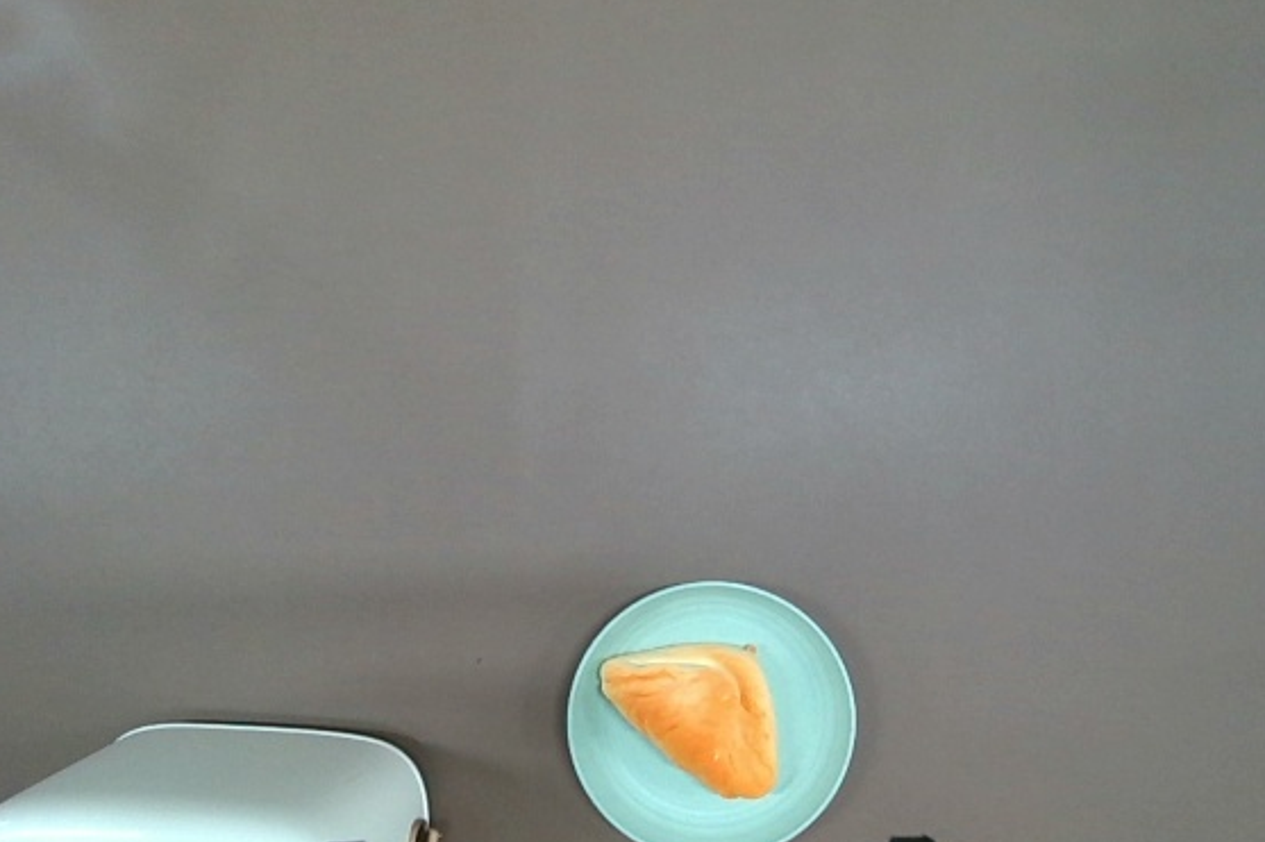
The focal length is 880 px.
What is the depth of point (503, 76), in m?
0.592
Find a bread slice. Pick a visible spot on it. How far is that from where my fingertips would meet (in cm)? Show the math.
Where the fingertips would meet: pixel (638, 833), depth ≈ 15.5 cm
Bread slice: pixel (700, 702), depth ≈ 58.7 cm
Forward = object depth - fingertip depth = 58.7 - 15.5 = 43.2 cm
Right of the fingertips ≈ 1.5 cm
Down from the fingertips ≈ 6.0 cm
Distance = √(forward² + right² + down²) = √(43.2² + 1.5² + 6.0²) = 43.6 cm
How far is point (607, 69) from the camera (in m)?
0.593
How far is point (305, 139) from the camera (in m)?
0.594
